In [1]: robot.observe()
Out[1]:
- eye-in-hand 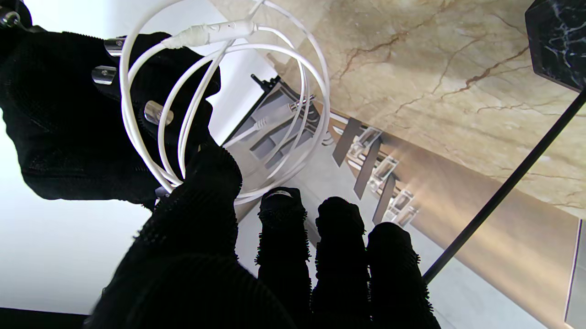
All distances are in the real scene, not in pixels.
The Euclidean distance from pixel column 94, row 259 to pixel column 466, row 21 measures 135 cm.
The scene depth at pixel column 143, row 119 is 12 cm.
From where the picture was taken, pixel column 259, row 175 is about 88 cm away.
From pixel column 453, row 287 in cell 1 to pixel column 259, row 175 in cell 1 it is 62 cm.
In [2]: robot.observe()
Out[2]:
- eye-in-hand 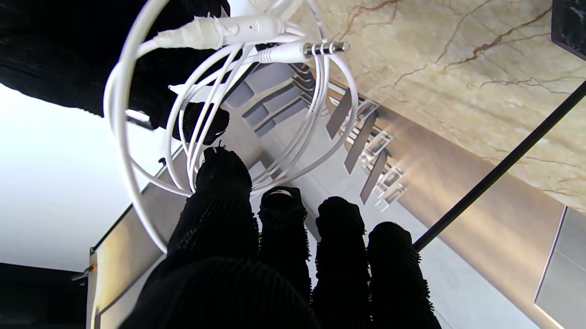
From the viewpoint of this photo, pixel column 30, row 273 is 113 cm away.
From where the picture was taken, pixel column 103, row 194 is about 101 cm away.
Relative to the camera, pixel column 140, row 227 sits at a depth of 96 cm.
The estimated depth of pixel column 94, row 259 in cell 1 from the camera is 103 cm.
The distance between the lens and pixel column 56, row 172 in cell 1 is 11 cm.
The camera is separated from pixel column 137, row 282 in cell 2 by 82 cm.
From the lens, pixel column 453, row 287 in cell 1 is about 40 cm away.
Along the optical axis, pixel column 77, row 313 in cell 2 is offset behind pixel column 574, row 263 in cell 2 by 82 cm.
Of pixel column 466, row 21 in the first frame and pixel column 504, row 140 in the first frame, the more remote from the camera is pixel column 504, row 140 in the first frame.
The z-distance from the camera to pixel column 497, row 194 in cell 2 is 38 cm.
